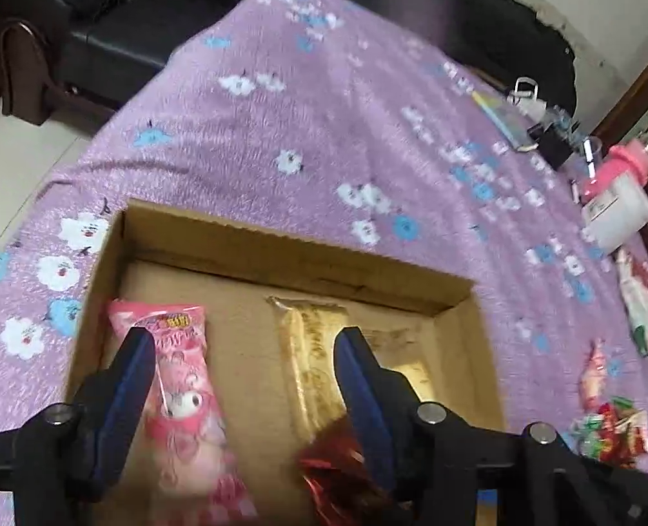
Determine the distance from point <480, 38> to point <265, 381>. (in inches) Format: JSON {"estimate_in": 59.8}
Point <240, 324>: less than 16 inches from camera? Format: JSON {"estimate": true}
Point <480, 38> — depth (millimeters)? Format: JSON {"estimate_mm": 1238}
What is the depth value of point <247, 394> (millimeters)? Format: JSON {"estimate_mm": 166}
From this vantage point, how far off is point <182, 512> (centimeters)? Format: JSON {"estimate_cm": 11.8}
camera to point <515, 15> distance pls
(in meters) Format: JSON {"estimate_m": 1.203}
